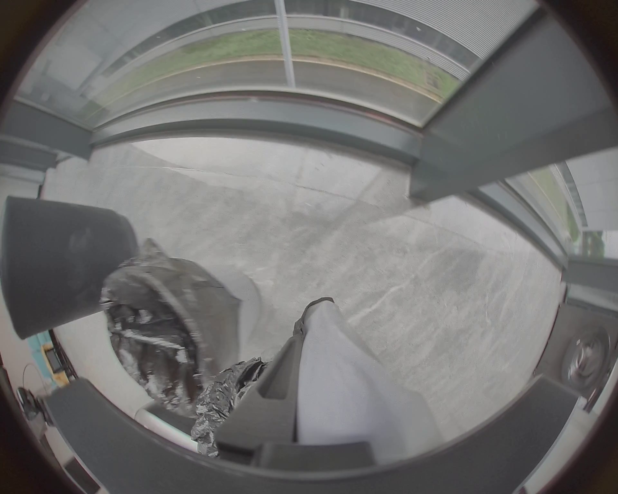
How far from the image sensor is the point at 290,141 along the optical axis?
36.1 centimetres

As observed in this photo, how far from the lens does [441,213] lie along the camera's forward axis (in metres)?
0.362

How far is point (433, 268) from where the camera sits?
36.9cm

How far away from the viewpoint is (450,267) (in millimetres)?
367

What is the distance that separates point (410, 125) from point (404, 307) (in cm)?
44.5

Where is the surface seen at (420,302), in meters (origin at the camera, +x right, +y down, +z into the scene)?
(0.290, 0.141, 0.373)

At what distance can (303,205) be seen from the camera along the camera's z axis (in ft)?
1.212

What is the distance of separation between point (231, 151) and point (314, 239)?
1.005 feet

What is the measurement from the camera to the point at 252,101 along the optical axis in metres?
0.311

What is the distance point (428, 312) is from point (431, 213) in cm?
26.0

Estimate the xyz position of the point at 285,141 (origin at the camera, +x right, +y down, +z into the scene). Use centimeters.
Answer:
(-5.6, -25.8, 36.1)

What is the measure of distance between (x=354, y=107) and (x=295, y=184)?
0.757ft

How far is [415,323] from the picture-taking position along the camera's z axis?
37.5 centimetres

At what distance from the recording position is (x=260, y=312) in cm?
38.4

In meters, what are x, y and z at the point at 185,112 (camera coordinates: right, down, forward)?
(-0.341, -0.375, 0.315)

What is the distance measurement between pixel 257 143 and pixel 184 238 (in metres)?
0.305

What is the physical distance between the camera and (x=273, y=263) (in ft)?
1.237

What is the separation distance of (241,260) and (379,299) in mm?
340
